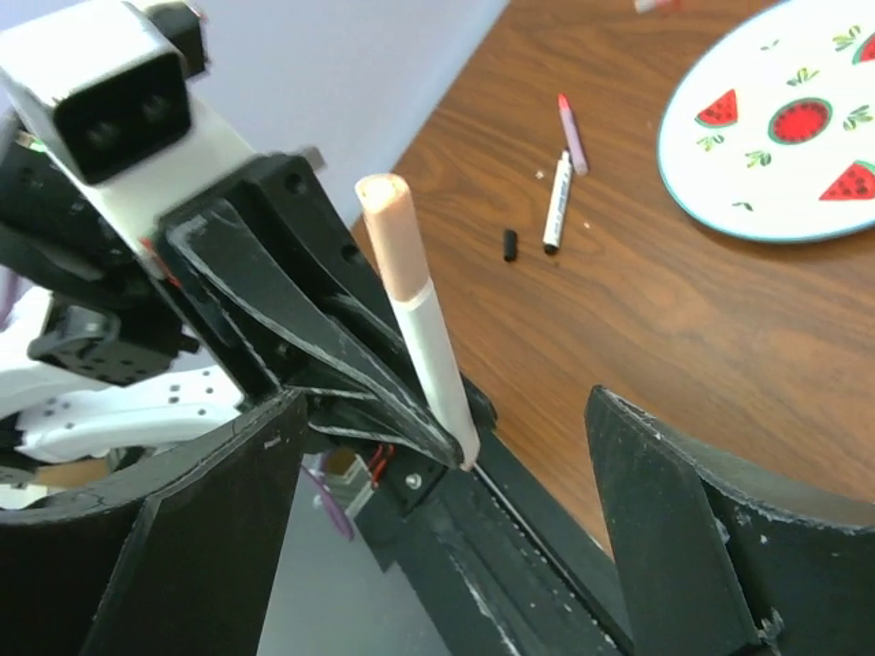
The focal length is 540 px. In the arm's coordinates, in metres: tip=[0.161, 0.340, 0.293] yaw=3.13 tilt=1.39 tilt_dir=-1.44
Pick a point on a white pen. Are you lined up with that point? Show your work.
White pen: at (563, 170)
Going straight down, the gripper lands at: (709, 518)
Offset right in the picture ≈ -0.061 m
Offset up in the picture ≈ 0.315 m
Picture right, in the arm's axes = (cos(yaw), sin(yaw)) = (cos(3.13), sin(3.13)) = (-1.000, 0.012)
Picture up, in the arm's axes = (-sin(yaw), cos(yaw)) = (-0.012, -1.000)
Move = offset right * picture right + offset up * picture up = -0.061 * (-1.000, 0.012) + 0.315 * (-0.012, -1.000) = (0.057, -0.316) m
New position = tip + move = (0.161, 0.340) + (0.057, -0.316) = (0.218, 0.024) m
Distance to move = sqrt(0.057^2 + (-0.316)^2) = 0.321 m
Lined up (within 0.02 m)? 0.321 >= 0.02, so no
